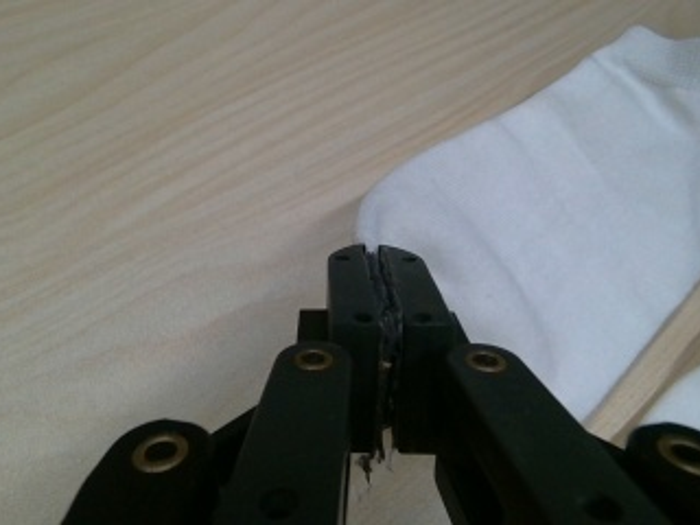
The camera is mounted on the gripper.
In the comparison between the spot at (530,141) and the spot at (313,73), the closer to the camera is the spot at (530,141).
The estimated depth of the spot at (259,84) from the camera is 18cm.
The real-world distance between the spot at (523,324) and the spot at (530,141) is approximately 7cm.
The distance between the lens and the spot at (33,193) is 14cm.
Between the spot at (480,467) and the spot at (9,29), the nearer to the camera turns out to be the spot at (480,467).
